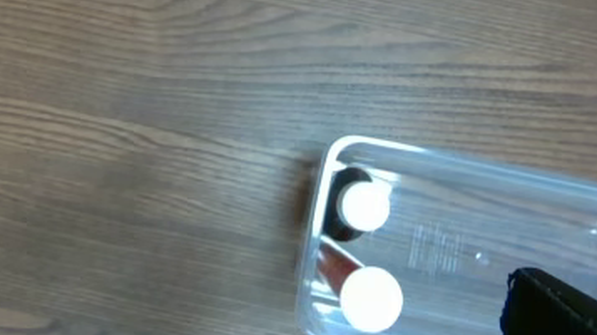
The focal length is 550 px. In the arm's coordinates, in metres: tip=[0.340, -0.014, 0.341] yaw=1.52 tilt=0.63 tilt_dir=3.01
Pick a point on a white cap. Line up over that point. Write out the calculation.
White cap: at (372, 297)
Going straight down, the gripper lands at: (213, 212)
Offset right in the image ≈ 0.085 m
Offset up in the image ≈ -0.040 m
Image right, in the arm's axes = (cos(yaw), sin(yaw)) = (cos(1.52), sin(1.52)) = (0.051, 0.999)
Image up, in the arm's axes = (-sin(yaw), cos(yaw)) = (-0.999, 0.051)
Move = offset right × image right + offset up × image up = 0.085 × (0.051, 0.999) + (-0.040) × (-0.999, 0.051) = (0.044, 0.083) m
New position = tip + move = (0.340, -0.014) + (0.044, 0.083) = (0.384, 0.069) m
Distance to move = √(0.044² + 0.083²) = 0.094 m
Lined up before the move (within 0.02 m)? 0.094 ≥ 0.02, so no
